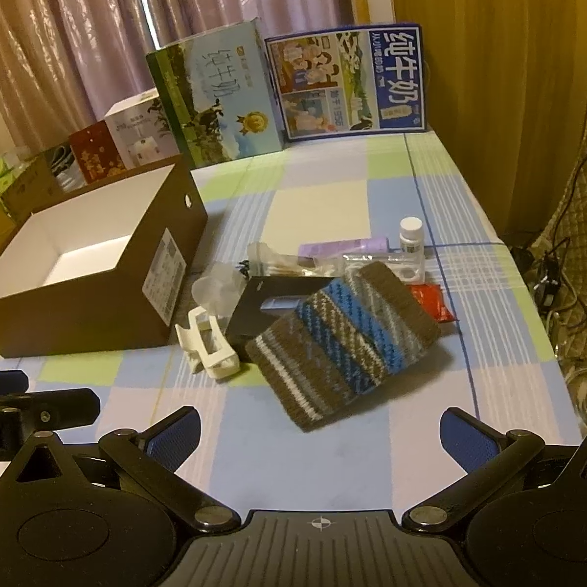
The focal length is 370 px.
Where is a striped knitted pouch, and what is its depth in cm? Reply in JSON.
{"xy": [363, 329], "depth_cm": 28.1}
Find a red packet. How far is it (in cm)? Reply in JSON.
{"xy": [434, 296], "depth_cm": 33.4}
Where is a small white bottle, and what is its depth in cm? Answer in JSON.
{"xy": [412, 232], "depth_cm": 37.8}
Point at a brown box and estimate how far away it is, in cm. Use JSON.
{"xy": [51, 298], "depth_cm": 31.4}
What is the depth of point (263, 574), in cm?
4.3
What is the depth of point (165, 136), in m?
0.60
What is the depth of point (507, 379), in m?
0.29
